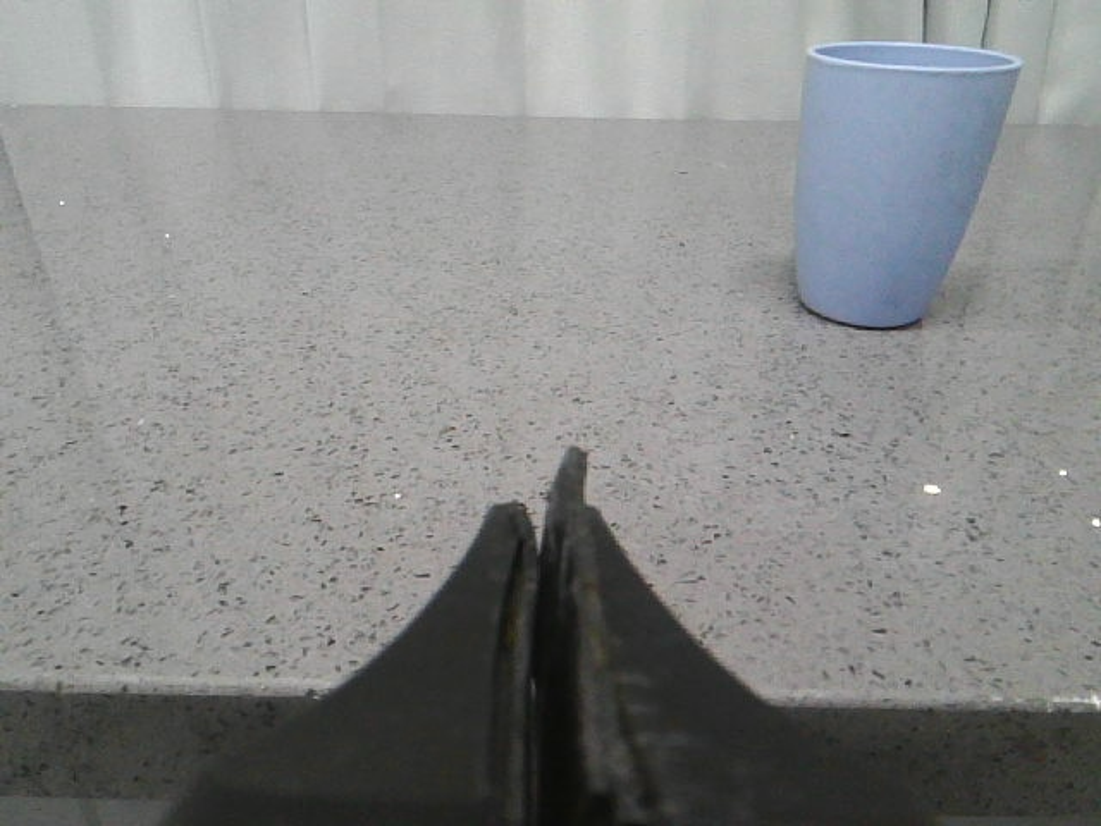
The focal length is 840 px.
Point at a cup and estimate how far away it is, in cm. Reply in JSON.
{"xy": [904, 119], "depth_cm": 30.9}
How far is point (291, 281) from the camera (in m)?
0.398
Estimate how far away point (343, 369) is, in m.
0.319
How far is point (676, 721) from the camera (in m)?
0.068
